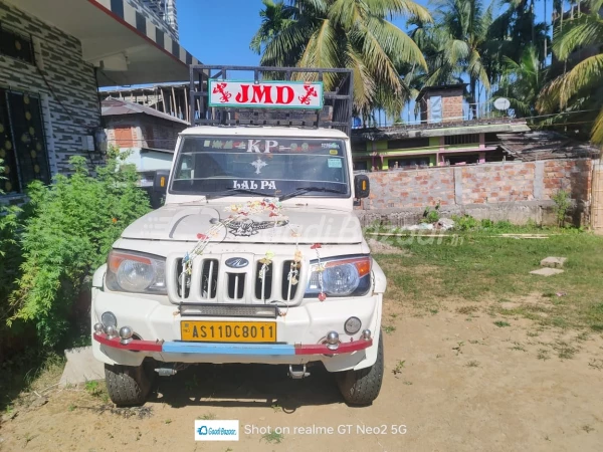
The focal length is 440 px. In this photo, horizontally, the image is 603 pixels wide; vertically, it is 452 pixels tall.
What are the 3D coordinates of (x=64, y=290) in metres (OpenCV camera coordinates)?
(-1.84, 0.50, 3.38)

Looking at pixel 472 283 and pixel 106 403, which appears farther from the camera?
pixel 472 283

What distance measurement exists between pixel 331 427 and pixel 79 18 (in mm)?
5700

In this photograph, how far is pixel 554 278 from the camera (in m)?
6.61

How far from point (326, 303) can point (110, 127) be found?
16960 mm

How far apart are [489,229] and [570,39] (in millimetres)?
5645

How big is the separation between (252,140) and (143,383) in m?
2.19

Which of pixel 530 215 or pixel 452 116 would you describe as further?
pixel 452 116

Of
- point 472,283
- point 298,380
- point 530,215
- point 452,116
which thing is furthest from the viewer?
point 452,116

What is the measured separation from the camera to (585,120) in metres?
17.3

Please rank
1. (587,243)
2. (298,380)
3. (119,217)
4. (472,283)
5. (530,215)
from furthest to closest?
(530,215) → (587,243) → (472,283) → (119,217) → (298,380)

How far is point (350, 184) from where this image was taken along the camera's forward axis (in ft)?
12.5

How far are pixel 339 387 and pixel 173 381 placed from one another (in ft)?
4.25

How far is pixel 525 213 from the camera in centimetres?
1159

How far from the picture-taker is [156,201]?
6555 millimetres

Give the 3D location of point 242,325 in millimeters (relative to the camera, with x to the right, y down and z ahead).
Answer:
(-334, 569, 2475)

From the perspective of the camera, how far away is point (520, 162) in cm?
1184

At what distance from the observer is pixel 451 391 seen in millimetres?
3340

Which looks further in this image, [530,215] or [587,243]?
[530,215]

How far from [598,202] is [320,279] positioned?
10.4 meters

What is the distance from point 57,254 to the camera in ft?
10.4

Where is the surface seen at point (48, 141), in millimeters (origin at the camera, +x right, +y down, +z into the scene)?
(-3436, -1154, 5914)

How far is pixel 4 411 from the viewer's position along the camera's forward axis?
2.96 meters
